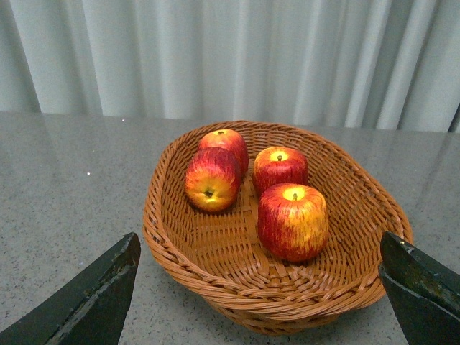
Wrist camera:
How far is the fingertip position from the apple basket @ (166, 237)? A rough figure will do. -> 0.13m
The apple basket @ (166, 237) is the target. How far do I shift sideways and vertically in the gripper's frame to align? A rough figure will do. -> left by 0.06m and down by 0.08m
